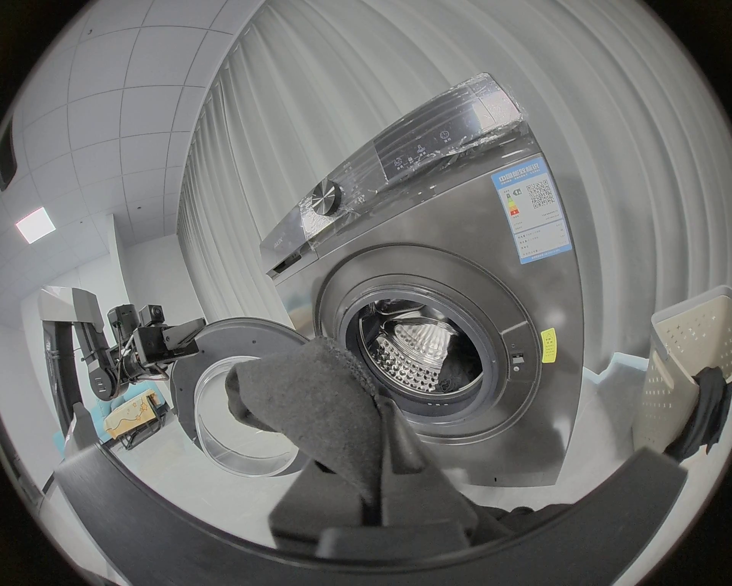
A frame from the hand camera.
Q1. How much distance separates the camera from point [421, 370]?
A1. Approx. 64.7 cm.

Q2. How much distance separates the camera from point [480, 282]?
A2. Approx. 24.3 cm.

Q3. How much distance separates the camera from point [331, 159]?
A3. Approx. 76.4 cm.

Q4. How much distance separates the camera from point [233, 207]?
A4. Approx. 131.1 cm.

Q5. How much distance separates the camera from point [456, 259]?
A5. Approx. 24.9 cm.

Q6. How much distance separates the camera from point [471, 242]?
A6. Approx. 22.7 cm.

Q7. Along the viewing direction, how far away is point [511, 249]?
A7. Approx. 20.3 cm.

